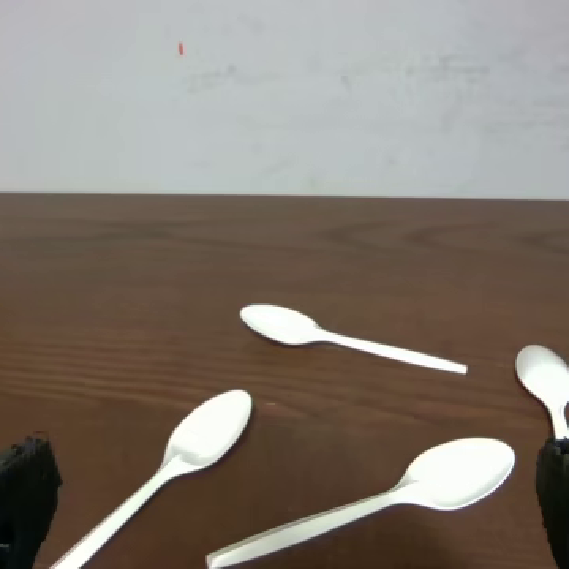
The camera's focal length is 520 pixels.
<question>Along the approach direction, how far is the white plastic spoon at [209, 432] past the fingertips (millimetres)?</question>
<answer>164</answer>
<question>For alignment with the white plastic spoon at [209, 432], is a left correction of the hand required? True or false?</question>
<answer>true</answer>
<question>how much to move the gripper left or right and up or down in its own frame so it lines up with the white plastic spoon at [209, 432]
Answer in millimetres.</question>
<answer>left by 48, down by 140</answer>
